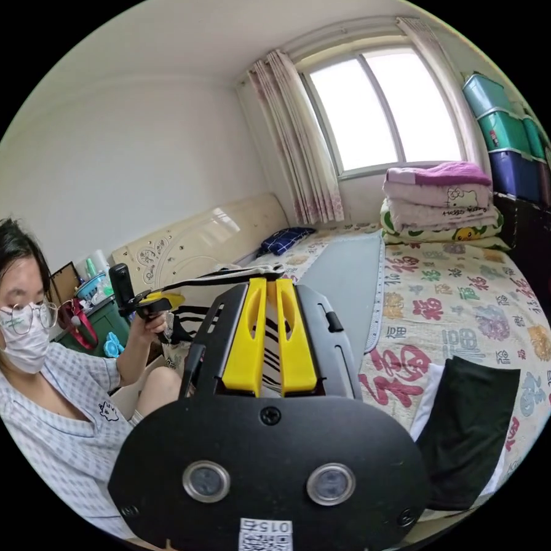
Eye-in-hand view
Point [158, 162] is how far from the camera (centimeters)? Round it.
around 124 centimeters
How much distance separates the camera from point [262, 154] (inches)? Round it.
around 82 inches
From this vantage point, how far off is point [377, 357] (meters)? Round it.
around 0.49 meters
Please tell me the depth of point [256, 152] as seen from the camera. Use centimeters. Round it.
around 212 centimeters
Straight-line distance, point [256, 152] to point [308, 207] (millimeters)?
around 1124 millimeters
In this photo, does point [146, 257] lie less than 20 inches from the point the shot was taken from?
nope
